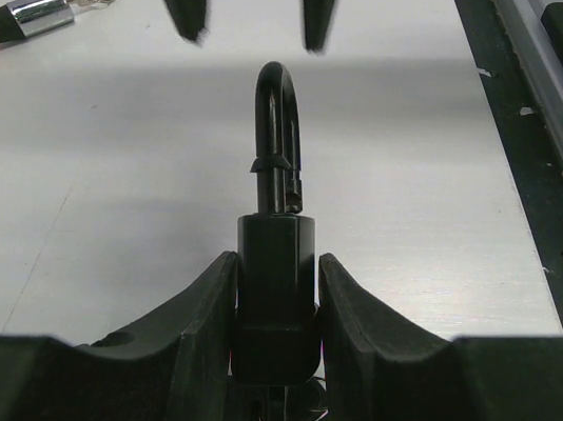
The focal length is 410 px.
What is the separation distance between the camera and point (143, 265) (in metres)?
0.194

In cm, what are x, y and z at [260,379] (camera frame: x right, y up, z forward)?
(-0.6, -4.7, 11.3)

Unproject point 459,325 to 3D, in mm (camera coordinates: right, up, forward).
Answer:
(74, -48, 169)

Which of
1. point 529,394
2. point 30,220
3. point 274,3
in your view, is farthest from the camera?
point 274,3

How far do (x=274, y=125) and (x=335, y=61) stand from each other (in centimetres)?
17.2

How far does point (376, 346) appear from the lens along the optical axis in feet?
0.223

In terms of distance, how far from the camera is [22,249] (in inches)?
8.01

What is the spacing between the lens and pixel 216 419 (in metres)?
0.104

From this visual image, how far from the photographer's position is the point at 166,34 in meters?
0.311

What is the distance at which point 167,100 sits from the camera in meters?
0.265

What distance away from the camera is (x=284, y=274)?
0.114 metres

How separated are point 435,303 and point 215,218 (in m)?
0.111

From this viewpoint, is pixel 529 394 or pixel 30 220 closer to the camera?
pixel 529 394

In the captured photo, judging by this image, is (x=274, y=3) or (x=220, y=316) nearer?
(x=220, y=316)

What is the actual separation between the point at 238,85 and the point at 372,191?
0.390ft

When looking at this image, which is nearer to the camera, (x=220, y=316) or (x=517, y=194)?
(x=220, y=316)

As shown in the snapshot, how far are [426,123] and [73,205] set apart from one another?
20.3cm

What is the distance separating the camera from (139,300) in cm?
18.4

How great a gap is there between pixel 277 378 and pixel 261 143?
0.228ft

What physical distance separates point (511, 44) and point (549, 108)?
0.266 feet

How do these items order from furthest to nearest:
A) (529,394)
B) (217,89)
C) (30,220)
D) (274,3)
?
1. (274,3)
2. (217,89)
3. (30,220)
4. (529,394)

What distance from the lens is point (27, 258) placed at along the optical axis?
0.200 m

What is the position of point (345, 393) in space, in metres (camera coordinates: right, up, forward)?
(0.014, -0.039, 0.087)
